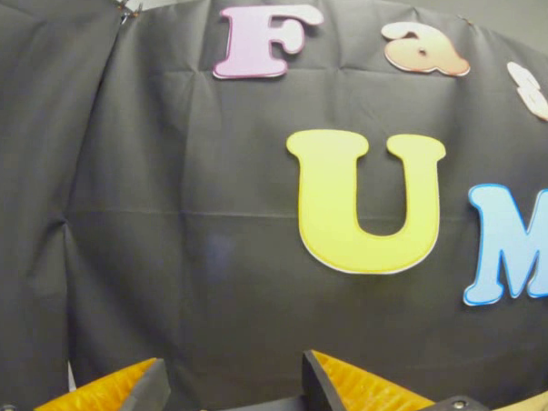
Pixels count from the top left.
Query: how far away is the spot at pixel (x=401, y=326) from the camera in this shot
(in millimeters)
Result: 526 mm.
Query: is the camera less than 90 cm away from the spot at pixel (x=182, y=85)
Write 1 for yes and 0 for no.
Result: 1
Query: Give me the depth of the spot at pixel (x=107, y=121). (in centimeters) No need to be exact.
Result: 63 cm.
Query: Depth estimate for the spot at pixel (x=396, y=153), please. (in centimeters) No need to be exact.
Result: 58 cm.
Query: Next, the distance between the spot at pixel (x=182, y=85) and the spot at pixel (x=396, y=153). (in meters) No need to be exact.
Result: 0.54 m.
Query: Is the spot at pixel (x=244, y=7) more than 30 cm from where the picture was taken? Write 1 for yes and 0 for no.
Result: 1
